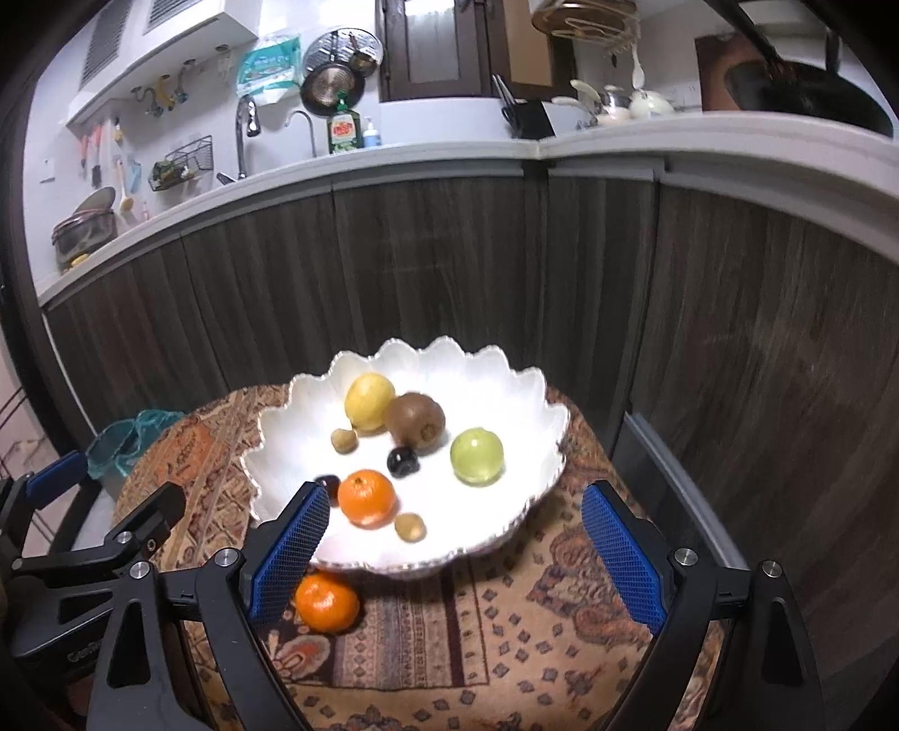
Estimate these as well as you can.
is the green fruit seen at column 476, row 452 less than 30 millimetres across
=> no
Quick check: is the kiwi seen at column 413, row 417 less than 40 millimetres wide?
=> no
For the white scalloped bowl seen at column 476, row 389 to reach the location of the kiwi seen at column 413, row 417, what distances along the camera's left/right, up/down and forward/back are needed? Measure in mm.
=> 61 millimetres left, 25 millimetres down, 60 millimetres back
